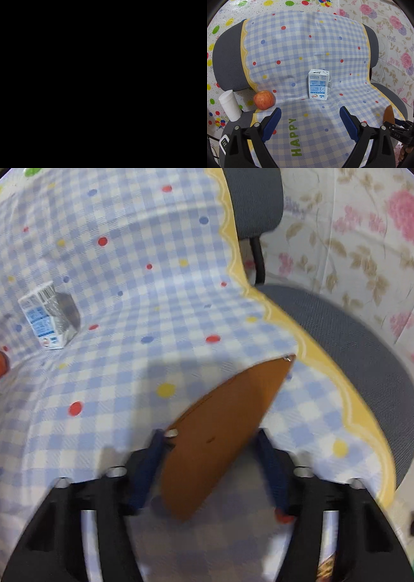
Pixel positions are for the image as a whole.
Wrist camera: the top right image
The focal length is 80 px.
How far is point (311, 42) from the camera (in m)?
0.245
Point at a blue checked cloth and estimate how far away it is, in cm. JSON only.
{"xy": [297, 54], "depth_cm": 23.6}
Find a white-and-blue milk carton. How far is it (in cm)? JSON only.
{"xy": [319, 85], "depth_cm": 27.0}
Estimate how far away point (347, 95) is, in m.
0.296
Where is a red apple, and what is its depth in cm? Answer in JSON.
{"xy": [264, 99], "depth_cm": 23.5}
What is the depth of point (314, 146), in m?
0.144
